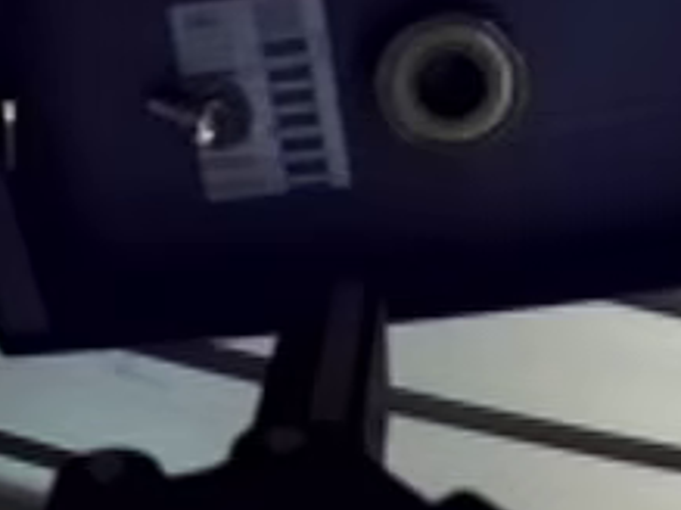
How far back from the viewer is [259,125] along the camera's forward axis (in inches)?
11.15

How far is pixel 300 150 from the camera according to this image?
0.937 ft

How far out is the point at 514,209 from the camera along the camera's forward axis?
289 millimetres

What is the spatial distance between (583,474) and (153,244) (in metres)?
0.138

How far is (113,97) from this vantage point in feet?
0.926

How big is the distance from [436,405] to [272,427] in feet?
0.679

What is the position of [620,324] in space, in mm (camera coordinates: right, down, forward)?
(74, 19, 311)

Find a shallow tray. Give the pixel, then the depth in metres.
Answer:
(91, 10), 0.272 metres

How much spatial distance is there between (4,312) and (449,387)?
0.120 metres

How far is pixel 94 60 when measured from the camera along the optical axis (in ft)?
0.911

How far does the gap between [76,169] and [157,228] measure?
0.99 inches

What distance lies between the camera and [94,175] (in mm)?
292

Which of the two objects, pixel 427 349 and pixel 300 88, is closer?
pixel 300 88

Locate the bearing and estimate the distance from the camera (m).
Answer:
[452,76], 0.269 m

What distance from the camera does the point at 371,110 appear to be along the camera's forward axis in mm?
279

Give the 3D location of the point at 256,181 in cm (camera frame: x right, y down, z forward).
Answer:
(-2.0, -1.8, 29.0)

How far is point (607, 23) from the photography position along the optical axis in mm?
265

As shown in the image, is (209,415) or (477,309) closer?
(477,309)
